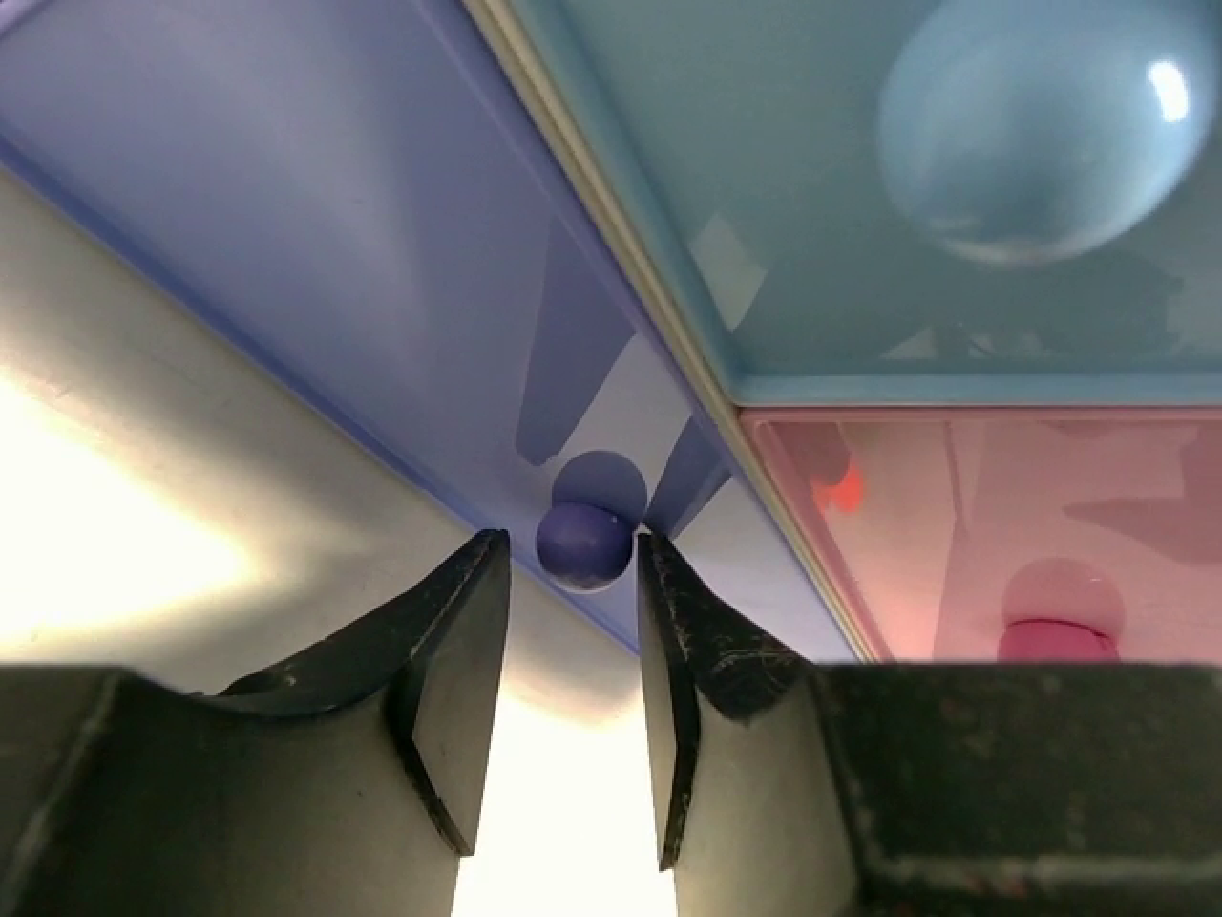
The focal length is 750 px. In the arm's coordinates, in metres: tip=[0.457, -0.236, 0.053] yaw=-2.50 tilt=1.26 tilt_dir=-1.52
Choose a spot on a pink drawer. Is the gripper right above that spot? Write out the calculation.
Pink drawer: pixel (1007, 533)
Going straight down, the gripper lands at: (569, 549)
Offset right in the picture: about 0.017 m
Offset up in the picture: about 0.005 m
Picture right, in the arm's axes = (cos(yaw), sin(yaw)) = (cos(-2.50), sin(-2.50)) = (-0.801, -0.598)
Picture up, in the arm's axes = (-sin(yaw), cos(yaw)) = (0.598, -0.801)
Move = offset right * picture right + offset up * picture up = 0.017 * (-0.801, -0.598) + 0.005 * (0.598, -0.801) = (-0.011, -0.014) m
Target = tip + move = (0.457, -0.236) + (-0.011, -0.014) = (0.446, -0.250) m
Length of the move = sqrt((-0.011)^2 + (-0.014)^2) = 0.018 m
Lined up (within 0.02 m)? 0.018 < 0.02, so yes
